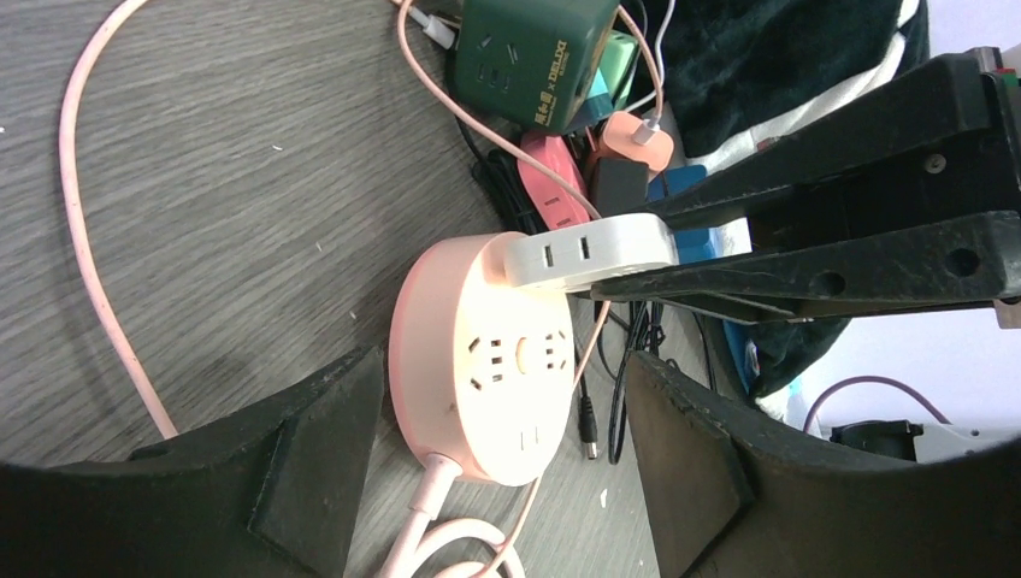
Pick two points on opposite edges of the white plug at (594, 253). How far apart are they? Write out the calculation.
True span ≈ 5.9 cm
Edges: (505, 275), (672, 236)
Span in the image = √((672 - 505)² + (275 - 236)²) = 171 px
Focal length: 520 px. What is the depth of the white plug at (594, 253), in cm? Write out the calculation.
Distance = focal length · true span / span in the image = 520 · 5.9 / 171 = 17.9 cm
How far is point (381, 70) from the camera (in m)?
0.218
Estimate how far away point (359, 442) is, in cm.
12.5
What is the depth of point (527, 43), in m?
0.217
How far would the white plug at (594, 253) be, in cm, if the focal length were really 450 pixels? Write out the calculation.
Distance = focal length · true span / span in the image = 450 · 5.9 / 171 = 15.5 cm
